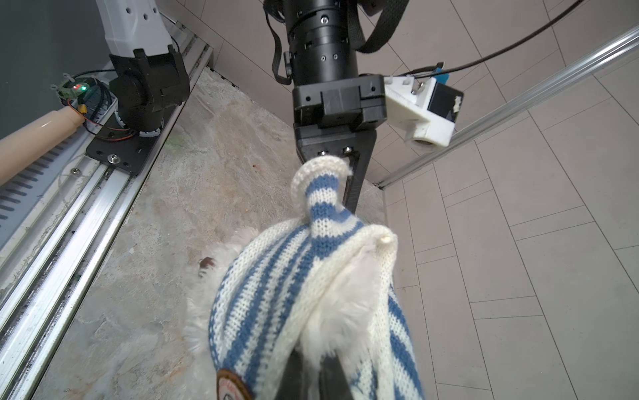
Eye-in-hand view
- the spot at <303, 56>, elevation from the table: 33.9 centimetres.
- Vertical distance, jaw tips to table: 34.1 centimetres.
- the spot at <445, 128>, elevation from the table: 38.8 centimetres.
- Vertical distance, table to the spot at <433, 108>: 38.8 centimetres.
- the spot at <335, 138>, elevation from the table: 33.1 centimetres.
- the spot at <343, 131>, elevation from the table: 33.7 centimetres.
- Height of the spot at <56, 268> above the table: 0.0 centimetres.
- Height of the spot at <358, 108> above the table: 36.1 centimetres.
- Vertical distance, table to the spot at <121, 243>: 0.0 centimetres.
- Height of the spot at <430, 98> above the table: 39.0 centimetres.
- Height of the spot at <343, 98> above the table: 35.8 centimetres.
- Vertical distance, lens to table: 42.5 centimetres.
